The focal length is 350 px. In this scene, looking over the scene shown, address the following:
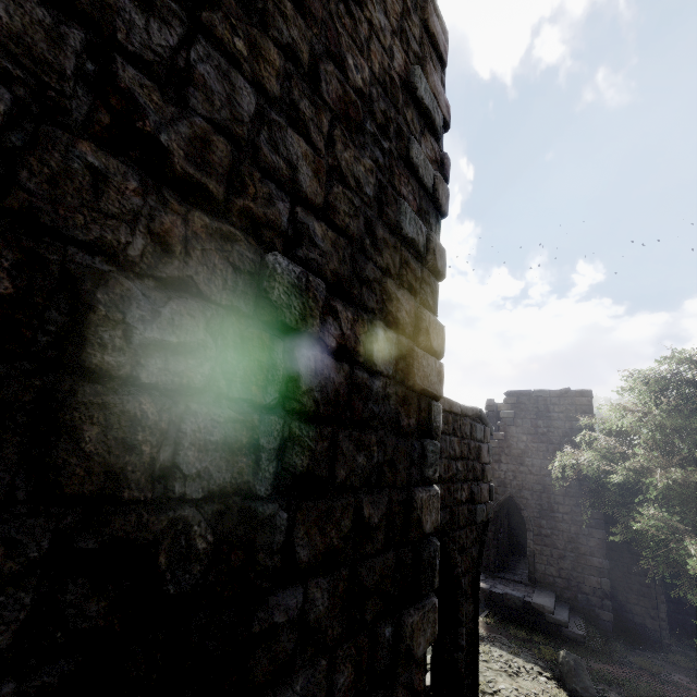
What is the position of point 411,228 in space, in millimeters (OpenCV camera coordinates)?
(573, -1101, 3189)

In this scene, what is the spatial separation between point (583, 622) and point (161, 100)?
21001 mm

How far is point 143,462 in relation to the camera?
1279mm

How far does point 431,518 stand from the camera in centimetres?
300

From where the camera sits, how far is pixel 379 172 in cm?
289

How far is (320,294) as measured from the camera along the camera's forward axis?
6.66 feet

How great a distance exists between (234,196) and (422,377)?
207 centimetres

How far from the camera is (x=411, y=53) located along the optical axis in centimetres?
366

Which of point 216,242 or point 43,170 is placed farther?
point 216,242

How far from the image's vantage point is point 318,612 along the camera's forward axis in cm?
192

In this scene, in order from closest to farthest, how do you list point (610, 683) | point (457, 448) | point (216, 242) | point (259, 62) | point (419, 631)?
point (216, 242) < point (259, 62) < point (419, 631) < point (457, 448) < point (610, 683)

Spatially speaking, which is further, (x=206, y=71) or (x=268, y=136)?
(x=268, y=136)

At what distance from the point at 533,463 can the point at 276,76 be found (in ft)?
69.0

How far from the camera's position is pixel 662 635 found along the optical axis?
1527 cm

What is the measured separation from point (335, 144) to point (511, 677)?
14895 millimetres

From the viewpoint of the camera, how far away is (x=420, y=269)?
3.39m

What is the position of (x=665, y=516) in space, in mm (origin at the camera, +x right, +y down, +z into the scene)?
(8163, 4326, 8961)

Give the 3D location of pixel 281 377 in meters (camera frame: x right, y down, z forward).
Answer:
(-0.36, 0.15, 1.85)

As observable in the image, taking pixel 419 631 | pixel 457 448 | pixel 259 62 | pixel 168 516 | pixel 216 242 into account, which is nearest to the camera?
pixel 168 516

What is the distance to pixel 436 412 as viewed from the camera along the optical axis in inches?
130

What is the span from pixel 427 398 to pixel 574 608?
786 inches

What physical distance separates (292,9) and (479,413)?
7567 millimetres

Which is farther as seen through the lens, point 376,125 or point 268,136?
point 376,125
